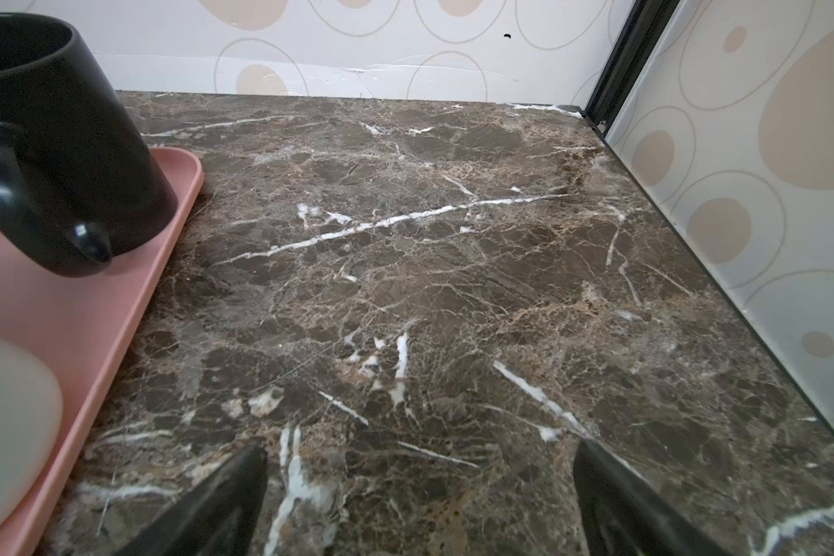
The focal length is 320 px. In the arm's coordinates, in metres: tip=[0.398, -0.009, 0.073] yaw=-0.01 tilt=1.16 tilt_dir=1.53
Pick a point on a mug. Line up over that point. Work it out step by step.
Mug: pixel (70, 186)
Spot straight below the gripper: (409, 493)
Error right in the image ≈ -0.187 m
Error up in the image ≈ 0.121 m
Image right, in the arm's axes = (cos(yaw), sin(yaw)) = (cos(-0.01), sin(-0.01)) = (1.000, -0.010)
Image up, in the arm's axes = (-sin(yaw), cos(yaw)) = (0.010, 1.000)
Move = error right × image right + error up × image up = -0.187 × (1.000, -0.010) + 0.121 × (0.010, 1.000) = (-0.186, 0.123) m
Goal = tip + move = (0.398, -0.009) + (-0.186, 0.123) = (0.212, 0.114) m
Length of the move = √((-0.186)² + 0.123²) = 0.223 m
Lined up already (within 0.02 m)? 0.223 ≥ 0.02, so no
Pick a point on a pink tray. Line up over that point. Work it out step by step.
Pink tray: pixel (73, 320)
Spot straight below the gripper: (409, 493)
Error right in the image ≈ -0.187 m
Error up in the image ≈ 0.072 m
Image right, in the arm's axes = (cos(yaw), sin(yaw)) = (cos(-0.01), sin(-0.01)) = (1.000, -0.010)
Image up, in the arm's axes = (-sin(yaw), cos(yaw)) = (0.010, 1.000)
Move = error right × image right + error up × image up = -0.187 × (1.000, -0.010) + 0.072 × (0.010, 1.000) = (-0.186, 0.074) m
Goal = tip + move = (0.398, -0.009) + (-0.186, 0.074) = (0.212, 0.065) m
Length of the move = √((-0.186)² + 0.074²) = 0.200 m
Lined up already (within 0.02 m)? 0.200 ≥ 0.02, so no
